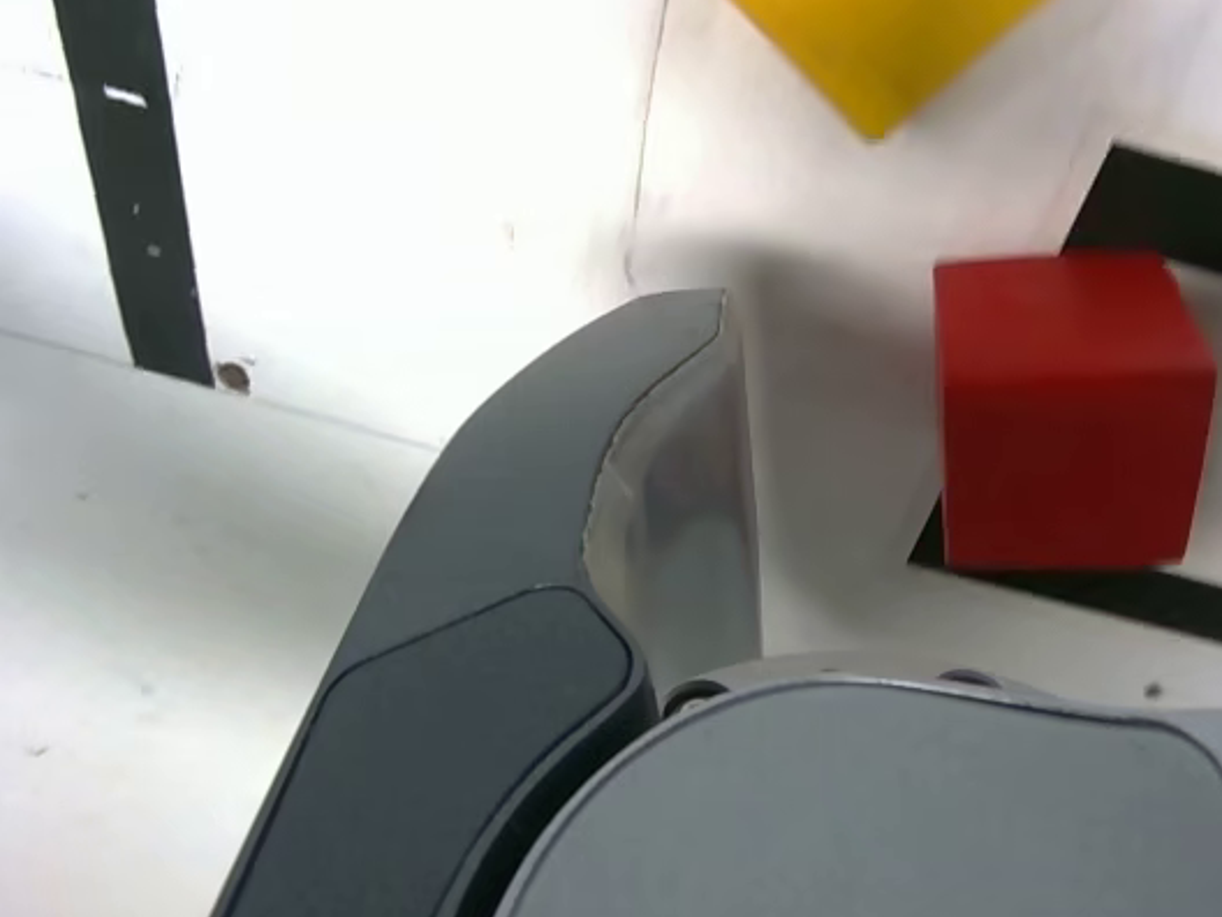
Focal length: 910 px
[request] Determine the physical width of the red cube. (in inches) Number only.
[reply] 1.6
